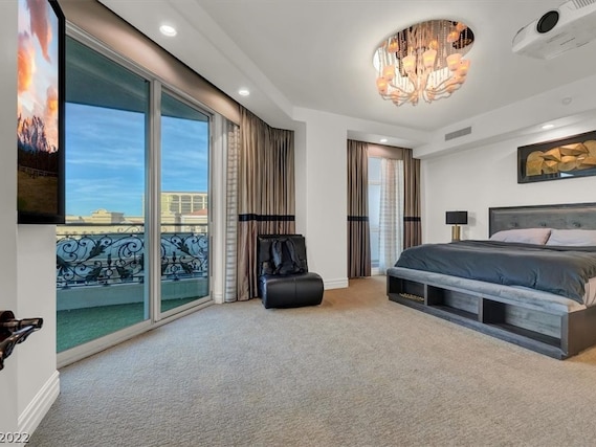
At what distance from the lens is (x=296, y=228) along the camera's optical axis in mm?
4586

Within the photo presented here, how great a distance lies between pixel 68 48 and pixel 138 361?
2464 millimetres

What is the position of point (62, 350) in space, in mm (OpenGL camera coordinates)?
(-1757, -945, -2146)

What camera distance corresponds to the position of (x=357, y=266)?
540 cm

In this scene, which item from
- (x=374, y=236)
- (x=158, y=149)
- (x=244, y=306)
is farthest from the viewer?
(x=374, y=236)

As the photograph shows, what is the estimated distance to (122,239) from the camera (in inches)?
108

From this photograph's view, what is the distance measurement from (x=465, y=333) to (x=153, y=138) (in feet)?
11.7

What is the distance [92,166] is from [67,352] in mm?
1525

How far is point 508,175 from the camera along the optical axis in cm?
480

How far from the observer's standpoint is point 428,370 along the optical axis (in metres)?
2.01

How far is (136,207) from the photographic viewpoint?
278 centimetres

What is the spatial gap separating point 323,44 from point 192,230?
250cm

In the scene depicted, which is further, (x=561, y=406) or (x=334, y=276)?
(x=334, y=276)

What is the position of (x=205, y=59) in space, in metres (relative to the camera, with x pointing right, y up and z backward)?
(-0.89, 1.58, -2.76)

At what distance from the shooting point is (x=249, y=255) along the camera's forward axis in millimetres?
3949

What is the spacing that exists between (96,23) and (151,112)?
79 cm

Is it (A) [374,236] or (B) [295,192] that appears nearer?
(B) [295,192]

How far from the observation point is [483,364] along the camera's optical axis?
2090mm

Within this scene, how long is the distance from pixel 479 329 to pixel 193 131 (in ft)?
12.5

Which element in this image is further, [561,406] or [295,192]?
[295,192]

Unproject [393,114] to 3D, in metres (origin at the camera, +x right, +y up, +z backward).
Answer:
(1.55, 1.77, -4.66)

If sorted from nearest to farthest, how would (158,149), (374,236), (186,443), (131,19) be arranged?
(186,443) → (131,19) → (158,149) → (374,236)

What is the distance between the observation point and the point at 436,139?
5447mm
